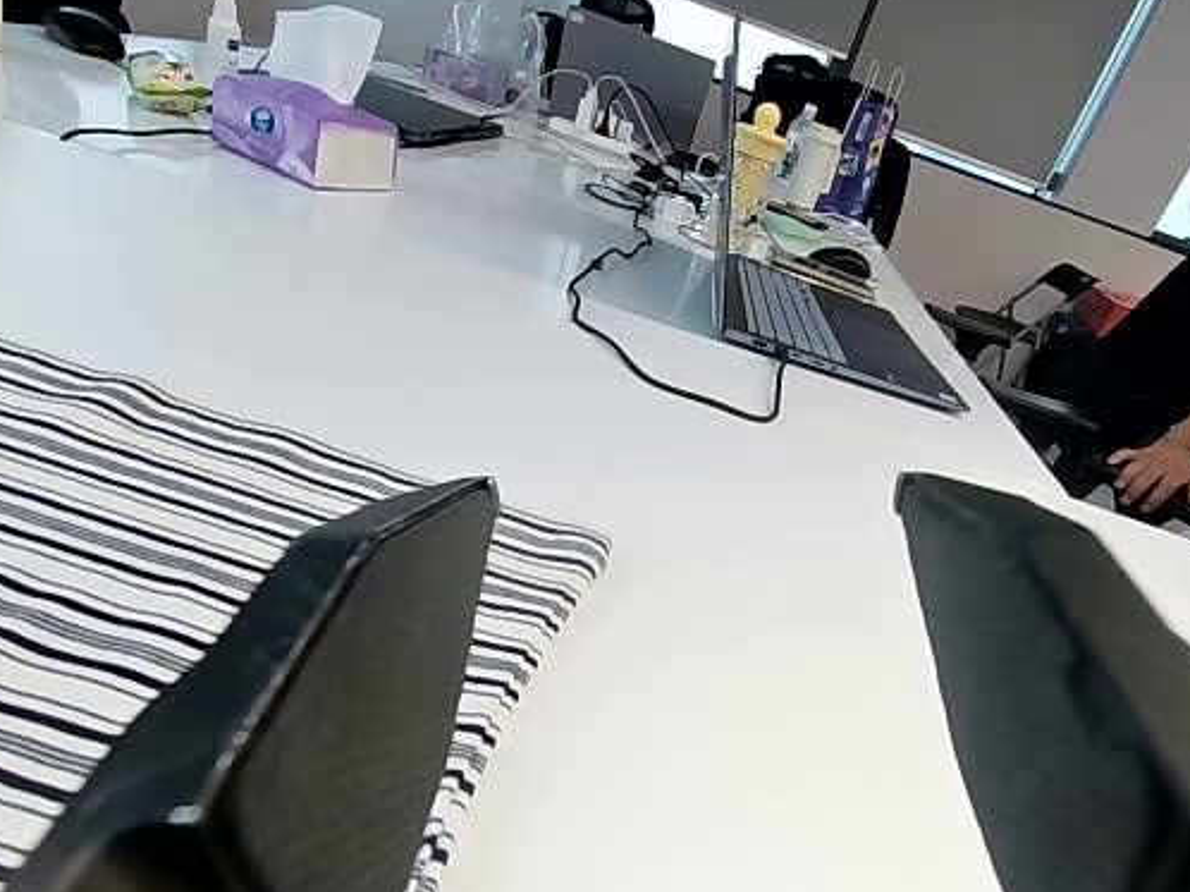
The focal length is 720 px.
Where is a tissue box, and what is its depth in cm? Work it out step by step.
Position in the image: (287, 125)
Edge pixels: (287, 173), (322, 94)
Span in the image = √((322 − 287)² + (173 − 94)²) = 86 px
Real span ≈ 7.4 cm
Distance = focal length × real span / span in the image = 720 × 7.4 / 86 = 62.0 cm
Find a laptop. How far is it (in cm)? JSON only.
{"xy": [792, 333], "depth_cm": 67.9}
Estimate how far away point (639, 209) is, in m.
1.002
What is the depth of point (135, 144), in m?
0.585
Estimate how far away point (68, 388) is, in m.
0.299
